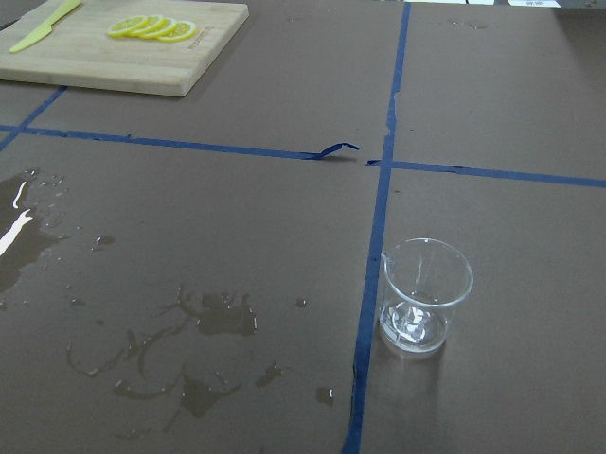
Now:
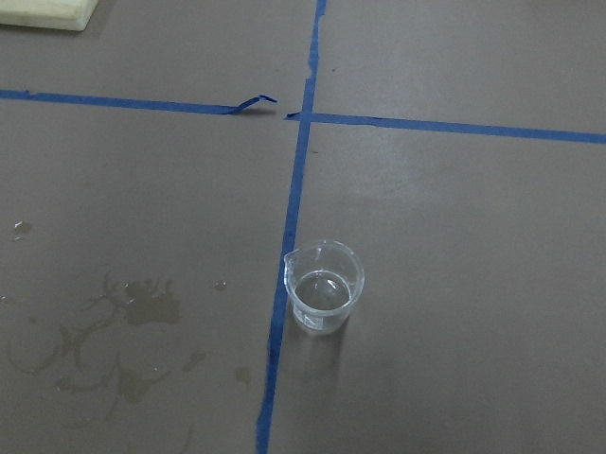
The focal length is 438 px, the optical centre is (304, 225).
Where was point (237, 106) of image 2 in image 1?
[319, 152]
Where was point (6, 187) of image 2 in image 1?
[96, 206]
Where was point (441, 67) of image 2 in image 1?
[516, 131]
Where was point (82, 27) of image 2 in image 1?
[184, 94]
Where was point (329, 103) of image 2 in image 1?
[408, 154]
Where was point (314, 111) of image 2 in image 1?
[395, 159]
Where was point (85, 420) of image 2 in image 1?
[140, 431]
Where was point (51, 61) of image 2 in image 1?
[153, 116]
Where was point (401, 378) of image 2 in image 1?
[515, 414]
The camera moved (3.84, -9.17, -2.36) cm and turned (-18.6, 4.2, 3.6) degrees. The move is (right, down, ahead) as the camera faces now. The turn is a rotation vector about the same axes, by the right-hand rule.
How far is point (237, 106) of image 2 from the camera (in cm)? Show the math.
Match in image 1: (319, 152)
Lens distortion: small
Without the rotation = (319, 152) rotated by (18.6, -4.2, -3.6) degrees = (276, -8)
Shift in y = -8 - 106 = -114 px
Pixels from centre = -8 - 225 = -233 px
Depth = (focal length · move down - pixels from centre · move ahead) / shift = (438 · (-9.17) - (-233) · (-2.36)) / (-114) = (-4016.46 - 549.88) / (-114) = -4566.34 / (-114) = 40.1 cm
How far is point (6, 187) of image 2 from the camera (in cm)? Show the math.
Match in image 1: (96, 206)
Lens distortion: small
Without the rotation = (96, 206) rotated by (18.6, -4.2, -3.6) degrees = (34, 68)
Shift in y = 68 - 187 = -119 px
Pixels from centre = 68 - 225 = -157 px
Depth = (focal length · move down - pixels from centre · move ahead) / shift = (438 · (-9.17) - (-157) · (-2.36)) / (-119) = (-4016.46 - 370.52) / (-119) = -4386.98 / (-119) = 36.9 cm
